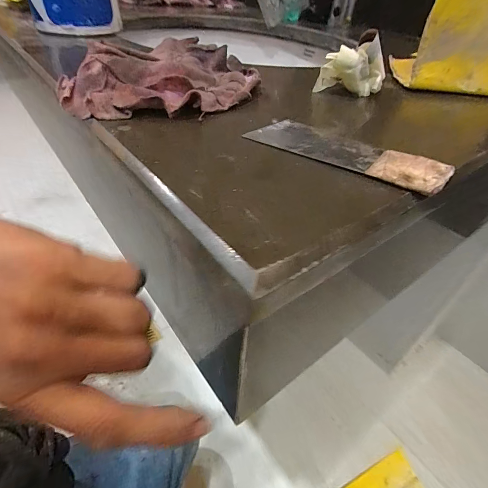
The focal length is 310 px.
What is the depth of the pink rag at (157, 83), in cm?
19.5
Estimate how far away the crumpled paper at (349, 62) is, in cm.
22.9
